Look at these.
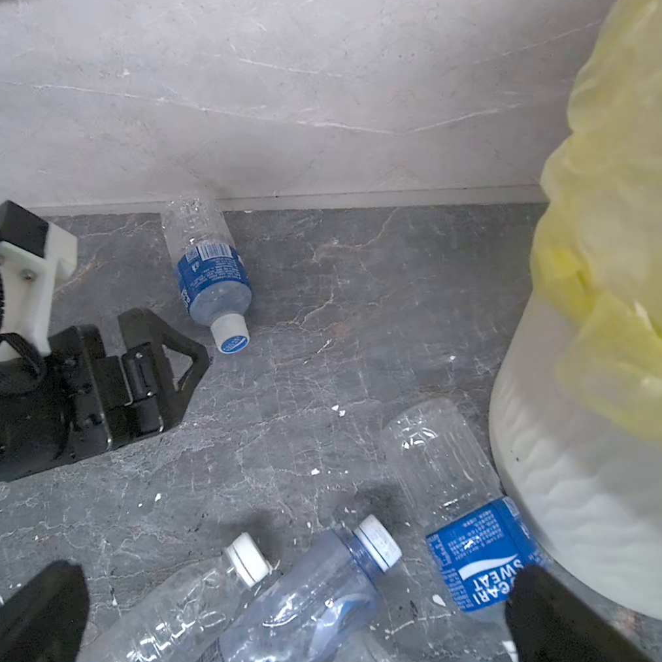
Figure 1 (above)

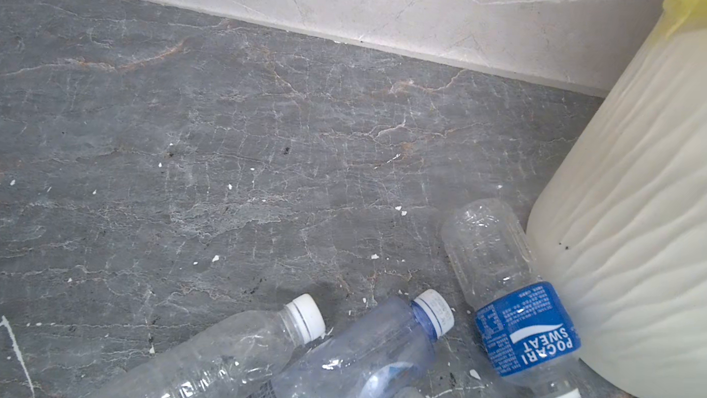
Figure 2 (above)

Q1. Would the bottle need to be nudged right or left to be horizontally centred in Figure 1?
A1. Right

